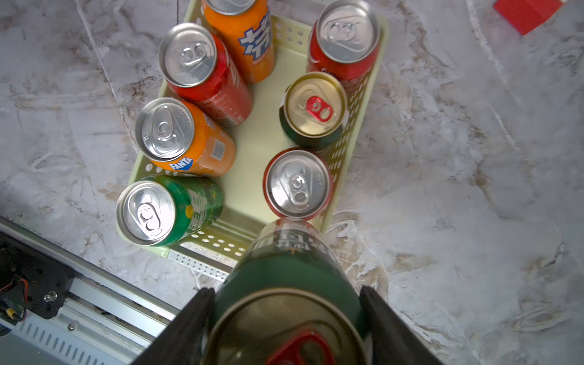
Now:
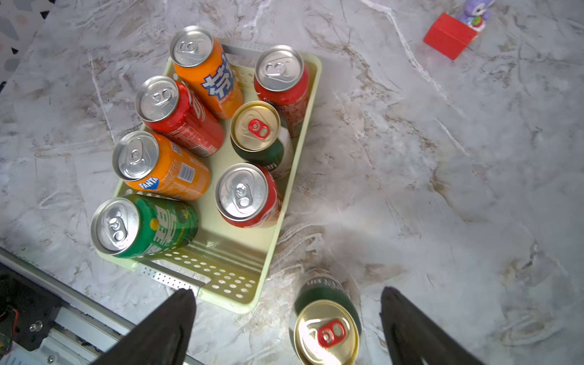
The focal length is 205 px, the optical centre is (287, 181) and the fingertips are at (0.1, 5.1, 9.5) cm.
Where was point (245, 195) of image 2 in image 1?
[301, 189]
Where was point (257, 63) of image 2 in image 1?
[318, 19]
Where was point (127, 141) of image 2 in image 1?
[151, 109]
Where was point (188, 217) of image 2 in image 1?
[215, 197]
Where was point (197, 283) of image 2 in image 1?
[223, 267]
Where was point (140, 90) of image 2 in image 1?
[164, 41]
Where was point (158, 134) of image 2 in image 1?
[188, 102]
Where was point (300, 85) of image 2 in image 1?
[370, 57]
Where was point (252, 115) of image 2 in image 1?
[310, 90]
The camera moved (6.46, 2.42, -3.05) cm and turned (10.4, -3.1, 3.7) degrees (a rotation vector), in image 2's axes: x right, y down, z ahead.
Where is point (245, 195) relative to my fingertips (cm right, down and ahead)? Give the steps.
Match in image 1: (301, 189)
Lens distortion: small
Without the rotation = (301, 189) rotated by (-10.4, 3.1, -3.7) degrees = (314, 226)
Disparity in x = 314 - 245 = 69 px
Pixels from centre = 314 - 287 = 27 px
Depth = (focal length * move right - pixels from centre * move ahead) / disparity = (205 * 6.46 - 27 * (-3.05)) / 69 = (1324.3 - (-82.35)) / 69 = 1406.65 / 69 = 20.4 cm
Right of the camera = (x - centre x) * depth / focal length = (245 - 287) * 20.4 / 205 = -4.2 cm
Down from the camera = (y - centre y) * depth / focal length = (195 - 181) * 20.4 / 205 = 1.4 cm
From the fingertips = (right, down, depth) - fingertips = (-4.2, 1.4, 20.4) - (0.1, 5.1, 9.5) = (-4.3, -3.7, 10.9) cm
Between the fingers? no
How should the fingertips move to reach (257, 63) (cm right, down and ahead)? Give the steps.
Match in image 1: (318, 19)
Lens distortion: small
Without the rotation = (318, 19) rotated by (-10.4, 3.1, -3.7) degrees = (317, 70)
Disparity in x = 317 - 257 = 60 px
Pixels from centre = 317 - 287 = 30 px
Depth = (focal length * move right - pixels from centre * move ahead) / disparity = (205 * 6.46 - 30 * (-3.05)) / 60 = (1324.3 - (-91.5)) / 60 = 1415.8 / 60 = 23.6 cm
Right of the camera: about -3.5 cm
Down from the camera: about -12.8 cm
From the fingertips = (right, down, depth) - fingertips = (-3.5, -12.8, 23.6) - (0.1, 5.1, 9.5) = (-3.6, -17.9, 14.1) cm
Between the fingers? no
